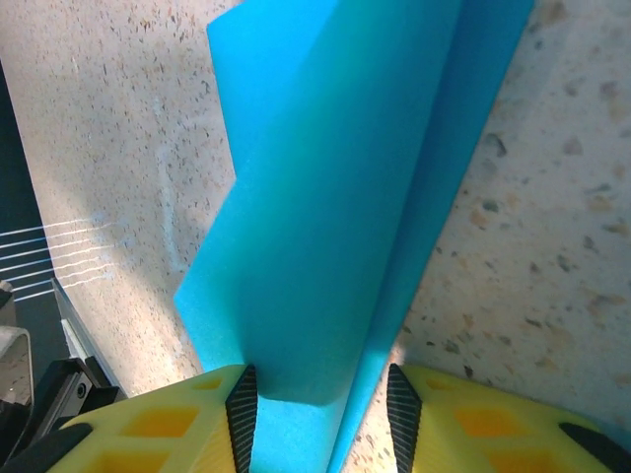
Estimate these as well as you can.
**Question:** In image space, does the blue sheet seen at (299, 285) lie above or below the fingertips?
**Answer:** above

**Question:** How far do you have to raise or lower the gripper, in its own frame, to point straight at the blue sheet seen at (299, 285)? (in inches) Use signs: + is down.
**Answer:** -0.9

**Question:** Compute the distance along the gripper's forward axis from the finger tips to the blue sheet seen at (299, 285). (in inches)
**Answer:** 0.3

